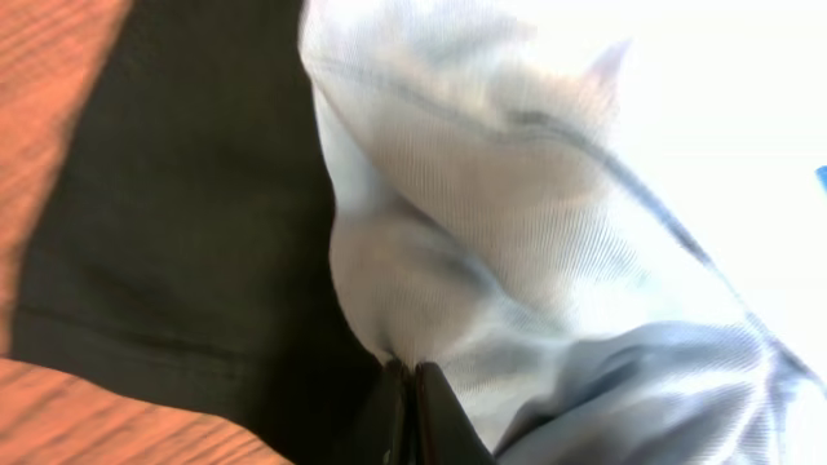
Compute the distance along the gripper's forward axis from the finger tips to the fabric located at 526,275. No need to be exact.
2 cm

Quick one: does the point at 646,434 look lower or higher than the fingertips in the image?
lower

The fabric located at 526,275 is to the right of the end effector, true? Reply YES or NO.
YES

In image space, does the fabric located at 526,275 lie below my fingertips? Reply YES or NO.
NO

